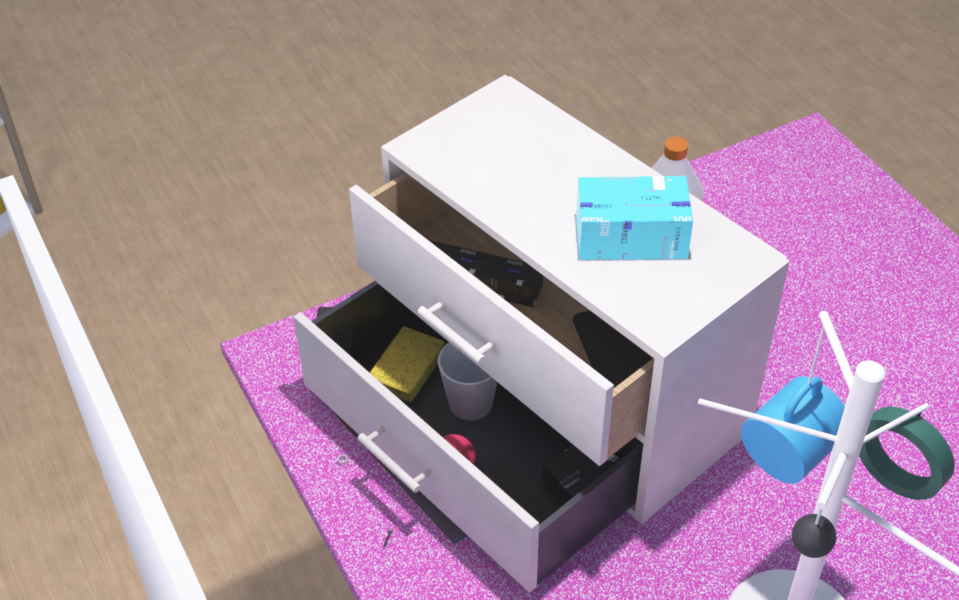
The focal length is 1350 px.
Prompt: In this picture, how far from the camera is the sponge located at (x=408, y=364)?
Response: 1.84 m

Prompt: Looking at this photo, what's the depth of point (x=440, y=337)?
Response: 1.91 m

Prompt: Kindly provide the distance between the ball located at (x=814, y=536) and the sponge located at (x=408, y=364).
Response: 0.70 m

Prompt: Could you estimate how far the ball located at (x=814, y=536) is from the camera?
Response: 1.30 m

